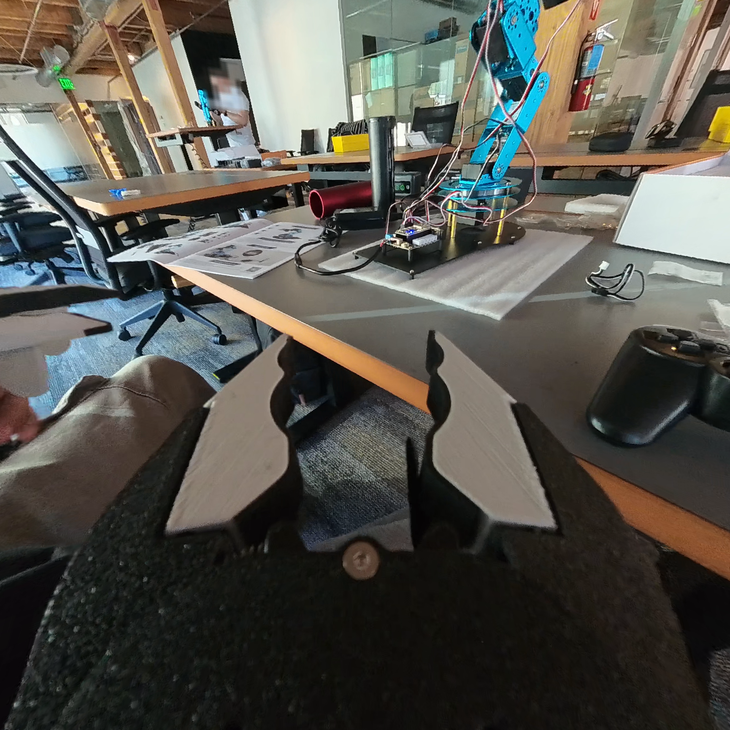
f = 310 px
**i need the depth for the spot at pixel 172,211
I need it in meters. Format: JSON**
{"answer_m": 1.013}

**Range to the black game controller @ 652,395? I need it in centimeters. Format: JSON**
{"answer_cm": 16.6}

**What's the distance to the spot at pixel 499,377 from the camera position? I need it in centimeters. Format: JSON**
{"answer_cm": 23.4}

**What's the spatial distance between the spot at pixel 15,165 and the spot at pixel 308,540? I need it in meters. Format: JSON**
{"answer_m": 1.809}

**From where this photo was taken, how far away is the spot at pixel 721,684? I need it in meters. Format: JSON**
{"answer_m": 0.570}

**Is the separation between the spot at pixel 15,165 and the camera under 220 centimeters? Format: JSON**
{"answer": true}

